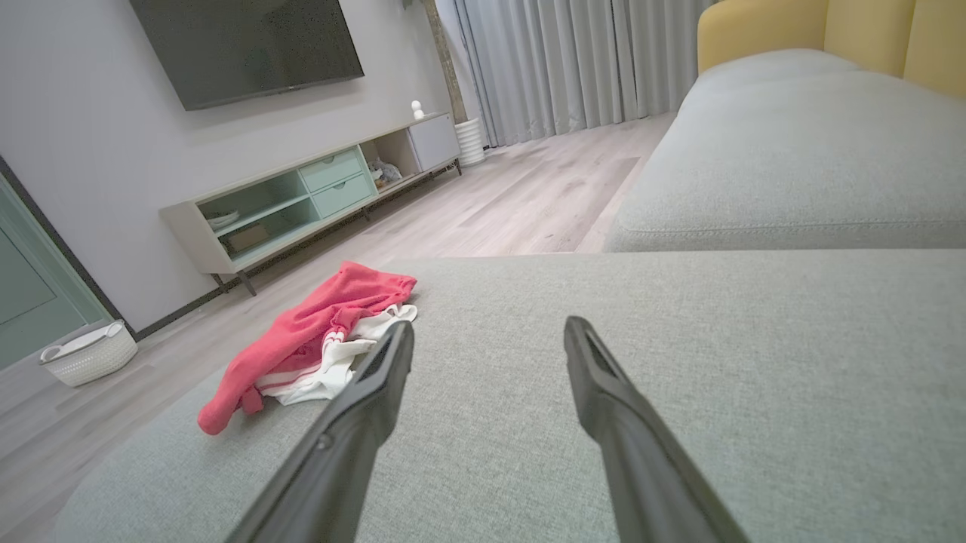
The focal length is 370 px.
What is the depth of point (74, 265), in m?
1.504
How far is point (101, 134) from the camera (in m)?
1.546
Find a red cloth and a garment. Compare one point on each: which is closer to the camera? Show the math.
Red cloth: pixel (360, 291), depth ≈ 37.5 cm
Garment: pixel (317, 383), depth ≈ 29.7 cm
Compare the depths: 29.7 < 37.5
Closer: garment
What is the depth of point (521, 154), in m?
3.160
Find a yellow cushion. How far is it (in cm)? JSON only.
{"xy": [870, 23], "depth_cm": 114.3}
